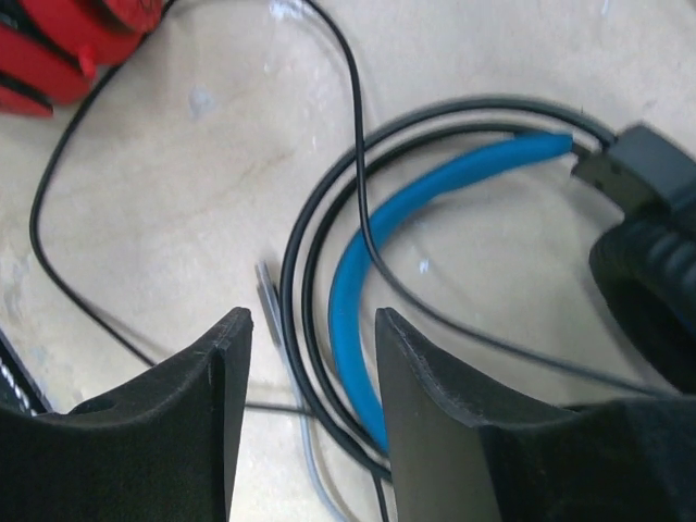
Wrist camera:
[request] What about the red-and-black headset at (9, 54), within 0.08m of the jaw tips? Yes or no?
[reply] no
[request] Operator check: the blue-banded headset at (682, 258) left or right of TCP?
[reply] right
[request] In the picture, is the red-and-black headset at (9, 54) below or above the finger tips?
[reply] above
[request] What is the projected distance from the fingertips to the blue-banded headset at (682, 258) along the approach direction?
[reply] roughly 1.0in
